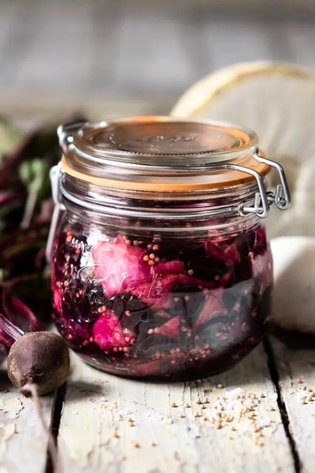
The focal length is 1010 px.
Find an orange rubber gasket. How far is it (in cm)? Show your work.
Location: (167, 186)
Edges: (63, 172), (269, 170)
Size in pixels = sqrt((269 - 63)^2 + (172 - 170)^2) = 206 px
Real size ≈ 9.3 cm
Depth = focal length * real size / size in pixels = 1010 * 9.3 / 206 = 45.6 cm
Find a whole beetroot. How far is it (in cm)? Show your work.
Location: (38, 362)
Edges: (7, 373), (68, 351)
Size in pixels = sqrt((68 - 7)^2 + (373 - 351)^2) = 65 px
Real size ≈ 2.9 cm
Depth = focal length * real size / size in pixels = 1010 * 2.9 / 65 = 45.1 cm
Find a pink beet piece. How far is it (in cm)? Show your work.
Location: (119, 266)
Edges: (92, 252), (148, 280)
Size in pixels = sqrt((148 - 92)^2 + (280 - 252)^2) = 63 px
Real size ≈ 2.8 cm
Depth = focal length * real size / size in pixels = 1010 * 2.8 / 63 = 44.9 cm
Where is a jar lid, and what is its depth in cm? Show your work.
Location: (160, 153)
Edges: (63, 149), (267, 163)
Size in pixels = sqrt((267 - 63)^2 + (163 - 149)^2) = 204 px
Real size ≈ 9.6 cm
Depth = focal length * real size / size in pixels = 1010 * 9.6 / 204 = 47.5 cm
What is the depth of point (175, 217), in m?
0.458
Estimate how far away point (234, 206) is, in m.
0.467
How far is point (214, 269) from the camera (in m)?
0.462
